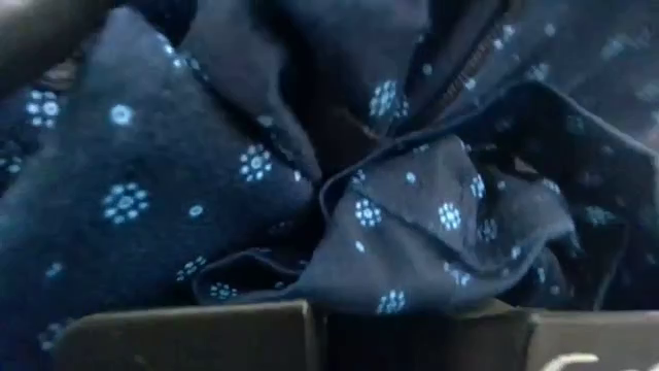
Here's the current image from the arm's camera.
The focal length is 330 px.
How far back from the lens is the point at x=112, y=347?
=> About 35 millimeters.
how far away is the point at x=133, y=342 from the camera in this shot
=> Estimated at 35 millimeters.
What distance separates the point at x=282, y=336 from the camera?
=> About 35 millimeters.
Need depth of the point at x=571, y=341 from the camera.
=> 36 millimeters or so.
How far into the scene is the point at x=122, y=335, counting from the camera?
=> Depth: 35 millimeters.
Quick check: how far is the point at x=222, y=328 from the point at x=112, y=347?
=> Best guess: 12 millimeters.
Tell me the distance from the viewpoint to the point at x=222, y=328.
=> Somewhere near 35 millimeters.
Could you estimate how far the point at x=635, y=345 is from the camera?
=> The camera is 37 millimeters from the point at x=635, y=345.
